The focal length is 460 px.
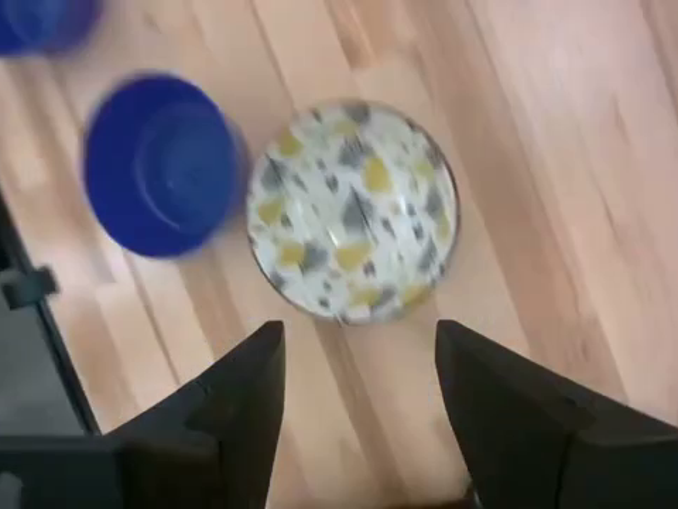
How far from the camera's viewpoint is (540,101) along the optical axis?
0.268 metres

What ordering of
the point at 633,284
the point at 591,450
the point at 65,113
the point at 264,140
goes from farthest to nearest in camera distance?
the point at 65,113 → the point at 264,140 → the point at 633,284 → the point at 591,450

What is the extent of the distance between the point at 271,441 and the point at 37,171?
383 millimetres

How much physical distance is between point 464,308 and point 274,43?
0.214m

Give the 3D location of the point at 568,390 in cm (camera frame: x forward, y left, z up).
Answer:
(7.1, -3.5, -2.1)

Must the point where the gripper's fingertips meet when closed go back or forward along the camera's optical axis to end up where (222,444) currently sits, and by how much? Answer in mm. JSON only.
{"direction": "back", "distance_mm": 51}

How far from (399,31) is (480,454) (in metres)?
0.262

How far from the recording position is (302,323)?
325 mm

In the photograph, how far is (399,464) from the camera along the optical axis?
1.054ft

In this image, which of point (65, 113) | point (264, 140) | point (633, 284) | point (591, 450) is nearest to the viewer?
point (591, 450)

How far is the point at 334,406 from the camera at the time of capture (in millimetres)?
328

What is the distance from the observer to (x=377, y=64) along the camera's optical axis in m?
0.287

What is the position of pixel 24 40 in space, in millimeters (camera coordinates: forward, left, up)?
(350, 251, 171)

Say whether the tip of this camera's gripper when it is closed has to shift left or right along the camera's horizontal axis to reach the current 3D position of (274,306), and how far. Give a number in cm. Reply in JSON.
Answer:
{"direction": "left", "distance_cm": 5.2}

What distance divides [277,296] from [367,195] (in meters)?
0.105

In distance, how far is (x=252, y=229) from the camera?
26.9 cm

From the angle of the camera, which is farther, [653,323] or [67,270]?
[67,270]

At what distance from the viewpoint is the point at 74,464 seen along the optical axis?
34 mm

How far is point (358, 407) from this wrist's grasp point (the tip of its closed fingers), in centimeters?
23.2

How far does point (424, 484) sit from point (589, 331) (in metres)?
0.151

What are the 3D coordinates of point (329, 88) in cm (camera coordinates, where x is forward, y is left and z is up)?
(29.7, 0.6, 10.8)

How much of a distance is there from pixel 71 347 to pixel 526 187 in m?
0.381

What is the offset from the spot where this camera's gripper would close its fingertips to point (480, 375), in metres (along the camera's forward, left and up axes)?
(-0.027, -0.020, -0.003)

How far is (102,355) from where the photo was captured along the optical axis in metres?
0.378

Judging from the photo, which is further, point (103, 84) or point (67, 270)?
point (67, 270)

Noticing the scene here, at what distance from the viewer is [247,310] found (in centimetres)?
33.5

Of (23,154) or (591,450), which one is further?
(23,154)
